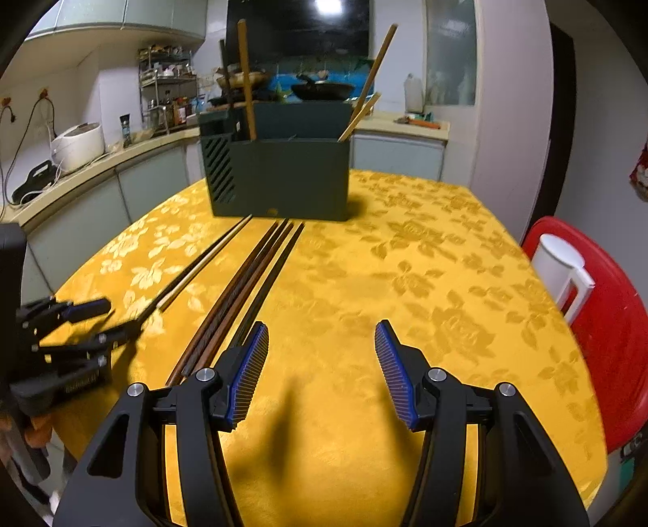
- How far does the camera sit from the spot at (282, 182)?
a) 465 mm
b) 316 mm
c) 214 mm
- b
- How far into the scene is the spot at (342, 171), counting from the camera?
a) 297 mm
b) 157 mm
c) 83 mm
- a
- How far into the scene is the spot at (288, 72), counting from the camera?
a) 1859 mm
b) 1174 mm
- b
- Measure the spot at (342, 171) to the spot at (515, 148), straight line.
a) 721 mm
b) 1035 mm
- a
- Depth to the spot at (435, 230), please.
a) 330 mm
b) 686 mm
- a
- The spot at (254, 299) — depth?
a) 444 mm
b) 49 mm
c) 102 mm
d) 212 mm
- d
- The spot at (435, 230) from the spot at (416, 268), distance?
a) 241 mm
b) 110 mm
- b
